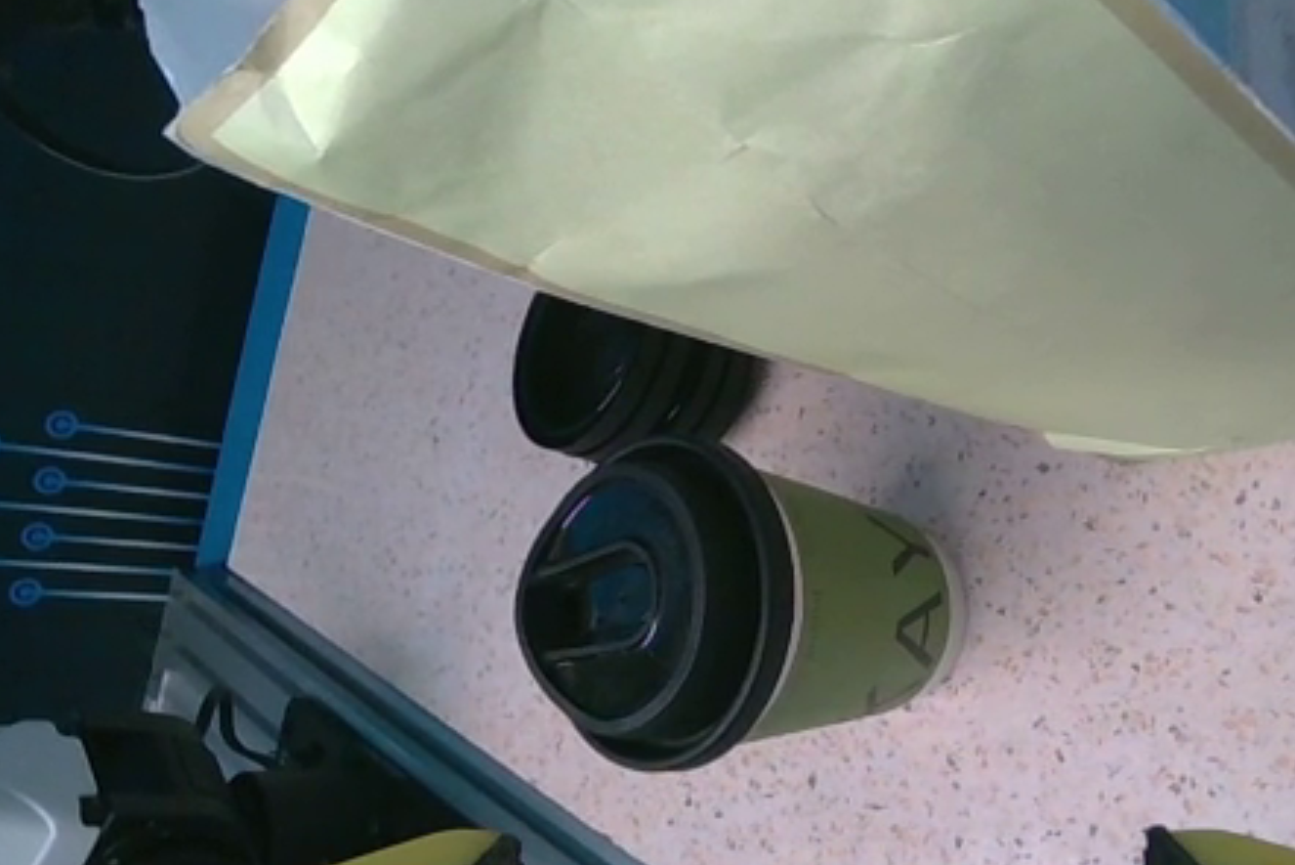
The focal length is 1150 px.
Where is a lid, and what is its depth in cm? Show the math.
Pixel: (654, 593)
Edges: (556, 703), (774, 507)
Apparent size = sqrt((774 - 556)^2 + (703 - 507)^2) = 293 px
Actual size ≈ 7.9 cm
Distance = focal length * actual size / apparent size = 1150 * 7.9 / 293 = 31.0 cm
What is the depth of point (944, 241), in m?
0.165
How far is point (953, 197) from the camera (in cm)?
15.4
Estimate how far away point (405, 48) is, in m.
0.133
